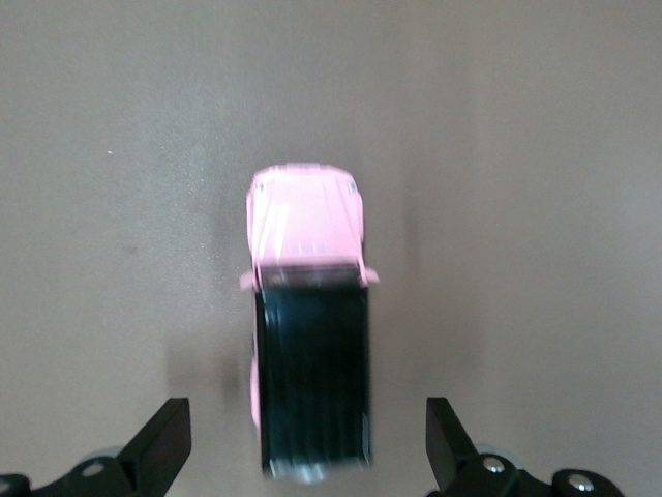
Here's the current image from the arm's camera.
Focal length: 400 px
[request] Can you tell how far point (530, 304) is from the camera? (Unit: inches) Answer in JSON.
[reply] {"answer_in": 8.1}
[request] For point (499, 251) and point (267, 290), how much farther from the camera is the first? (Unit: inches) Answer in JSON.
[reply] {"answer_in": 2.7}
[request] Estimate how far from the lens point (354, 429) is. (Unit: inches) Answer in JSON.
[reply] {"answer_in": 5.5}
